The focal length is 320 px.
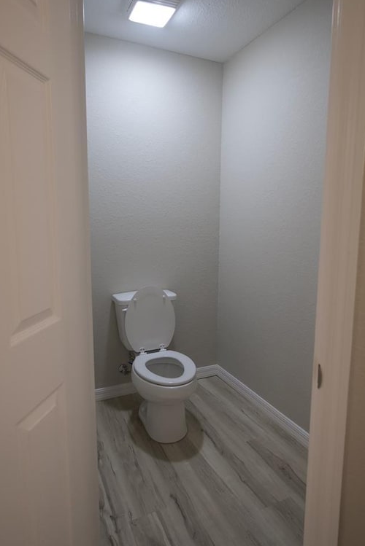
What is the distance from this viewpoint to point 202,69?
230 centimetres

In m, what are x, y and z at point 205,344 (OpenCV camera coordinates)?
(0.19, 0.59, 2.69)

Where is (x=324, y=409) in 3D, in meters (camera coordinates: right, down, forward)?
(0.37, 0.35, 0.86)

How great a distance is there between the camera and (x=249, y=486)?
1.62 metres

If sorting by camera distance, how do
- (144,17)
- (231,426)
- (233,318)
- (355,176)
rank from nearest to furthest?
(355,176) < (144,17) < (231,426) < (233,318)

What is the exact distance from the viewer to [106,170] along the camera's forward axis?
7.11 ft

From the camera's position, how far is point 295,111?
178cm

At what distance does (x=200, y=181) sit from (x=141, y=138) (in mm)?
538

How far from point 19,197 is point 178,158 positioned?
5.91 ft

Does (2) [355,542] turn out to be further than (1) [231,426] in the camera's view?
No

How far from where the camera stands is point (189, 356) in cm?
264

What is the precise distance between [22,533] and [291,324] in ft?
5.22

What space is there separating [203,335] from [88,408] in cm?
164

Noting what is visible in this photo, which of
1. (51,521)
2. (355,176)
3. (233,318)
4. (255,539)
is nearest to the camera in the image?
(355,176)

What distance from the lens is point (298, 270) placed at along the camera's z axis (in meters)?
1.88

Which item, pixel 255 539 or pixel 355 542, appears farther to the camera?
pixel 255 539

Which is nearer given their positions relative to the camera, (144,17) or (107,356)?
(144,17)

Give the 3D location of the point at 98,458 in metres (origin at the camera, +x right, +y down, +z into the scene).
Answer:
(-0.46, 1.01, 1.80)

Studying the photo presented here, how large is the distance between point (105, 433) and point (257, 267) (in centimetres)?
143

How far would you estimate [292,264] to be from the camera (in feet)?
6.29

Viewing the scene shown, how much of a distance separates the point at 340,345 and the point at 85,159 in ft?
2.98

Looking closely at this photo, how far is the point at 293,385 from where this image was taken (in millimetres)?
1965

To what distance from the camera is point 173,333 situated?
240 centimetres
